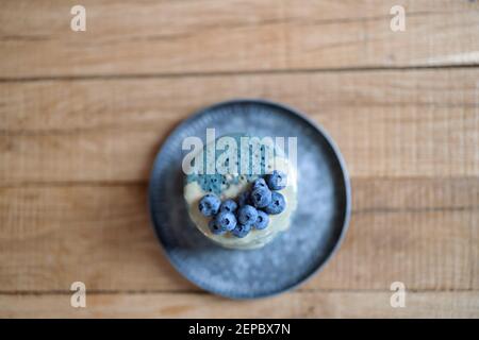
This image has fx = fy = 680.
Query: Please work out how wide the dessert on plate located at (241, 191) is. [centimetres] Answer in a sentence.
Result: A gripper closing on the dessert on plate located at (241, 191) needs an opening of about 7.5 centimetres.
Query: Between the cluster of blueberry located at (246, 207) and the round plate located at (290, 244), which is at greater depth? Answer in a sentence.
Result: Out of the cluster of blueberry located at (246, 207) and the round plate located at (290, 244), the one further from the camera is the round plate.
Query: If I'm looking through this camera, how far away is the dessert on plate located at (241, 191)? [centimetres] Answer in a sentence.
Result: The estimated depth of the dessert on plate located at (241, 191) from the camera is 44.1 centimetres.
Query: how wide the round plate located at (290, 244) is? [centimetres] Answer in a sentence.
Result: Side to side, the width of the round plate located at (290, 244) is about 14.5 centimetres.
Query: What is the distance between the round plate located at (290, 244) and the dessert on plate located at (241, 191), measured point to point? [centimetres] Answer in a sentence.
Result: The round plate located at (290, 244) and the dessert on plate located at (241, 191) sit about 8.3 centimetres from each other.
